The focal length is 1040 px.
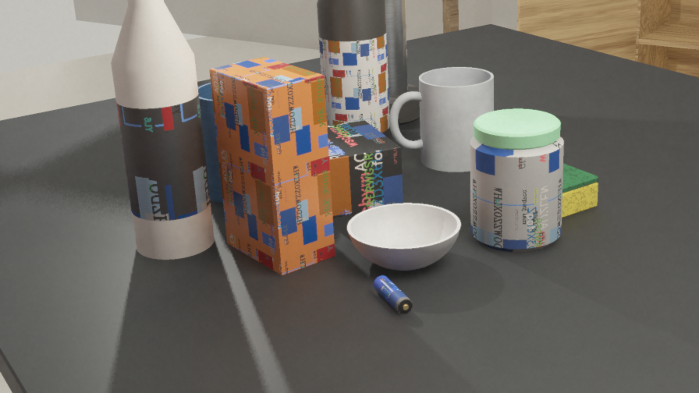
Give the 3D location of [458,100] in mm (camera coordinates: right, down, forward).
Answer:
(119, -104, 1141)

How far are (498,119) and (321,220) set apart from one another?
0.619 ft

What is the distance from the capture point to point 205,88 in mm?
1137

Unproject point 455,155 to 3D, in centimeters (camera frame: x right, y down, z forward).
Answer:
(11.9, -4.6, 116.5)

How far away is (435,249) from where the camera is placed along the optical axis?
91.6cm

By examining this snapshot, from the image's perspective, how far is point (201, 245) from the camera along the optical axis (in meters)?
1.00

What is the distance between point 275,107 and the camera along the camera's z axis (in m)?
0.89

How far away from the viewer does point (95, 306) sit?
2.992 ft

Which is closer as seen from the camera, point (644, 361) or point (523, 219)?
point (644, 361)

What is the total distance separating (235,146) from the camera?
0.95 m

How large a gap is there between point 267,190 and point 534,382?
30.1 centimetres

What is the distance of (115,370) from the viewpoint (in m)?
0.81

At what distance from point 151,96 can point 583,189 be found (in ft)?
1.41

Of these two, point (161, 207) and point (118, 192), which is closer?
point (161, 207)

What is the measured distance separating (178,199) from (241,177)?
65mm

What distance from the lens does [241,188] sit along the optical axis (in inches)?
38.05

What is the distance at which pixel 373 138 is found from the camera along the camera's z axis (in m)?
1.10

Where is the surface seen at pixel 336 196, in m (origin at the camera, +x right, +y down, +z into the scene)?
(-0.013, 0.000, 1.060)

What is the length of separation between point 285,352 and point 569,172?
39.3cm

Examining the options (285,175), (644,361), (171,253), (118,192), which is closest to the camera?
(644,361)

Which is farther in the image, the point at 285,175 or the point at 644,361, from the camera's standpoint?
the point at 285,175

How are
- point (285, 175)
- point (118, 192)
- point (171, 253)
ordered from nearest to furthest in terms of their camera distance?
1. point (285, 175)
2. point (171, 253)
3. point (118, 192)

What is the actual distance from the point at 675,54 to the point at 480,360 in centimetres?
219.7
